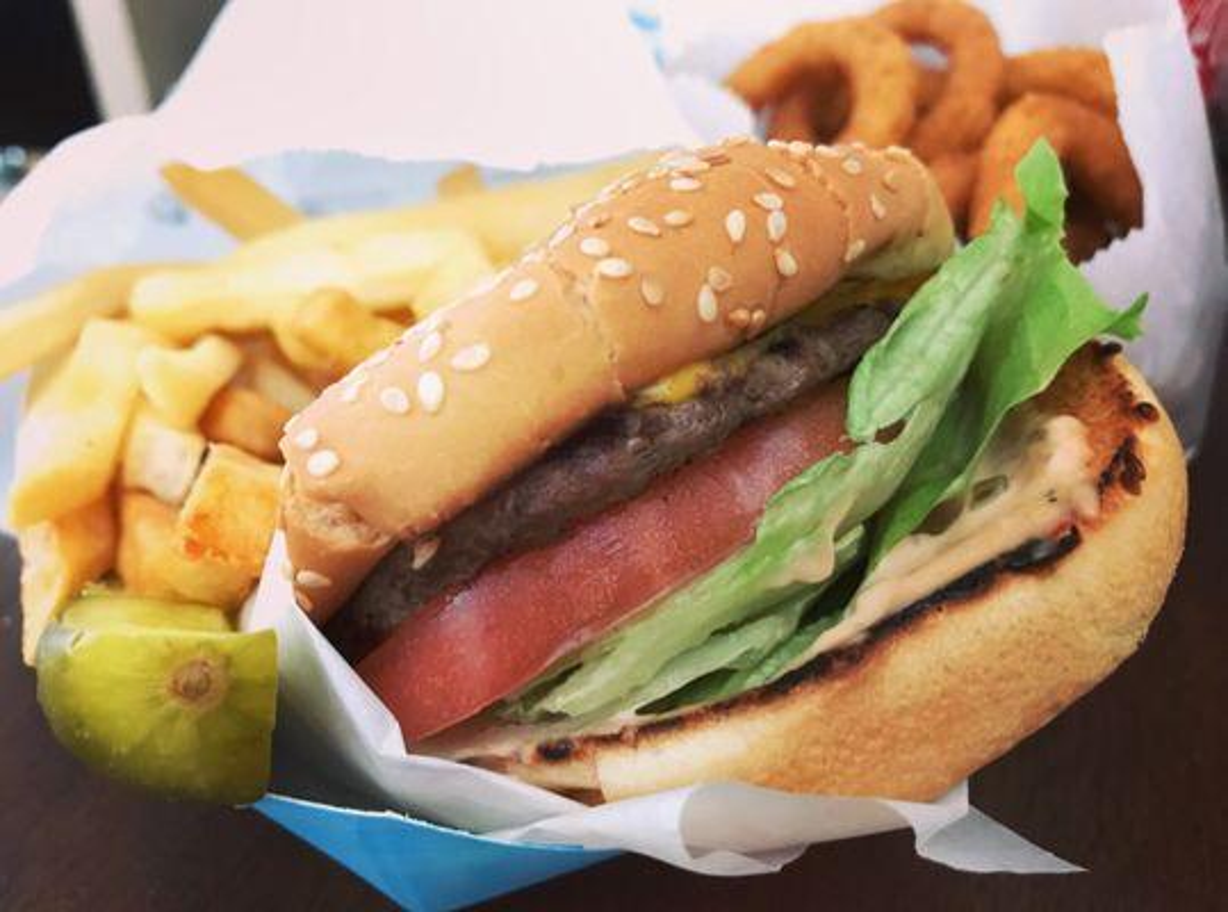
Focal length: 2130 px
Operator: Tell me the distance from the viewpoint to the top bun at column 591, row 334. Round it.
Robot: 28 cm.
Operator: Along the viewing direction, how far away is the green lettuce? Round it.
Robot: 29 cm.
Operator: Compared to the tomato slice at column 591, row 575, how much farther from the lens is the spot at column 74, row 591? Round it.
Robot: 5 cm.
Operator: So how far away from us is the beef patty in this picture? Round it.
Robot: 28 cm.
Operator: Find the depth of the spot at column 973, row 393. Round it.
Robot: 31 cm.
